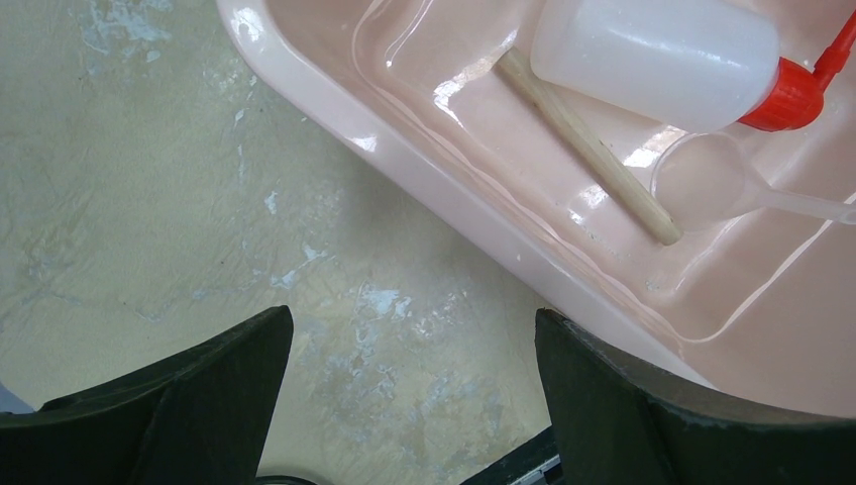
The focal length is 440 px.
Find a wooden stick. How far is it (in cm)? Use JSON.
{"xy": [619, 182], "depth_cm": 25.7}
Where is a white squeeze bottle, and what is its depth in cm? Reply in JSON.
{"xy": [675, 60], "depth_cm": 19.8}
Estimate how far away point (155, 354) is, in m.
0.279
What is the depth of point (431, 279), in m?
0.276
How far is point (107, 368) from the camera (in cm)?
28.0
